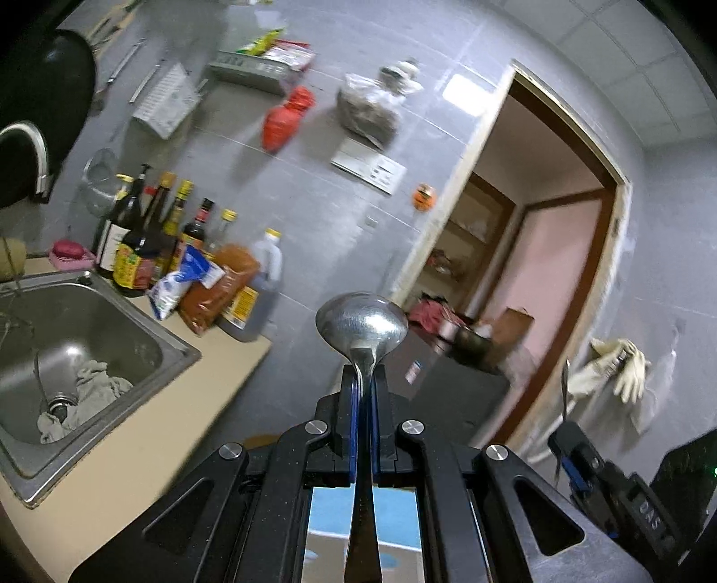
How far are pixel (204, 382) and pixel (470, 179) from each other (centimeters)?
214.9 cm
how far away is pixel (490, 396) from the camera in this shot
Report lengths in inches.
47.1 in
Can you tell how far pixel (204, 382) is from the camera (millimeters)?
375 mm
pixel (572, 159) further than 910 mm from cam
yes
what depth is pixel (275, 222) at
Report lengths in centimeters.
63.6 cm
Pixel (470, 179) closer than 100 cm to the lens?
no
